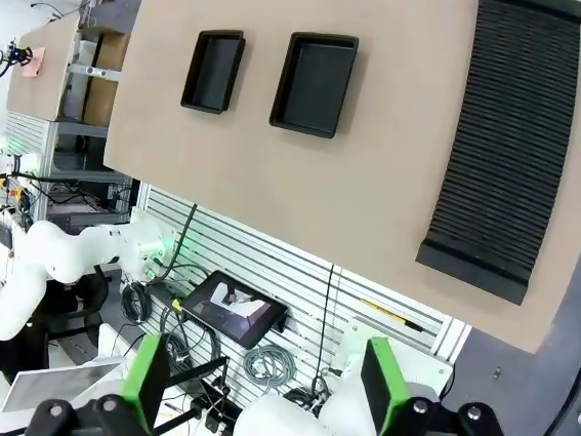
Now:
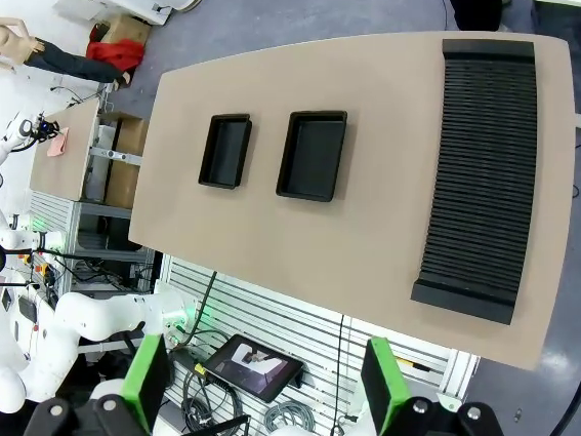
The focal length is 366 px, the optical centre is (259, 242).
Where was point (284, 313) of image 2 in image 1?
[269, 252]
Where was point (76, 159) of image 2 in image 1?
[52, 79]
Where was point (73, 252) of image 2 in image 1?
[48, 175]
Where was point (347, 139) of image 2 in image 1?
[357, 69]
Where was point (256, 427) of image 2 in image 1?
[235, 368]
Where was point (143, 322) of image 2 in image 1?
[118, 256]
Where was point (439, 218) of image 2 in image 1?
[455, 173]
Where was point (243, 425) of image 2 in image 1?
[221, 366]
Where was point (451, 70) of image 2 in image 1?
[485, 10]
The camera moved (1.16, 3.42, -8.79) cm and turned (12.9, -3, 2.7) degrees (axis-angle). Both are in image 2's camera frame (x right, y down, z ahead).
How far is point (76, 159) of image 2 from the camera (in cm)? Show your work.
Match in image 1: (52, 79)
Lens distortion: too large to triangulate
Depth ≈ 192.9 cm
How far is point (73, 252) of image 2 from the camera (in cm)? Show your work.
Match in image 1: (48, 175)
Lens distortion: too large to triangulate
Depth ≈ 195.2 cm
